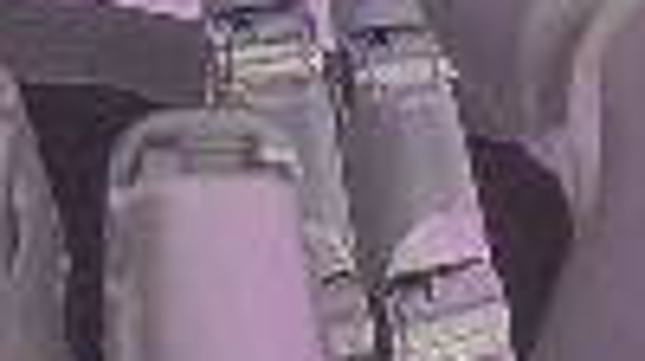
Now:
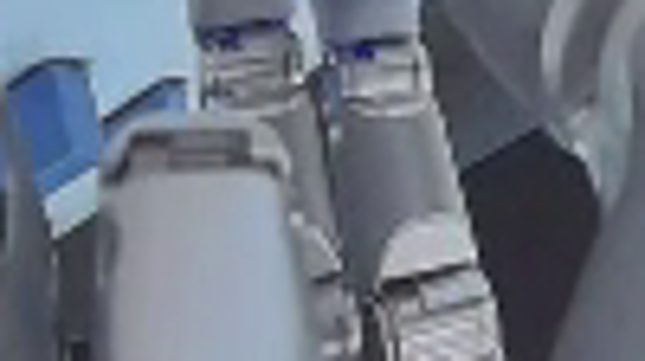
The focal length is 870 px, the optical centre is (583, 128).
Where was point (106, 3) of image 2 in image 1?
out of view
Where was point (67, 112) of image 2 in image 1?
out of view
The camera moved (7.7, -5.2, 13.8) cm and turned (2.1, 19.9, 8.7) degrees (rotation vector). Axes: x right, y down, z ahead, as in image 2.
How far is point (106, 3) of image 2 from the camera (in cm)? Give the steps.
Same point in image 1: out of view, so can't triangulate
Estimated depth ≈ 14.8 cm
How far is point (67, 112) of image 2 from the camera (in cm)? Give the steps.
Same point in image 1: out of view, so can't triangulate
Estimated depth ≈ 14.9 cm
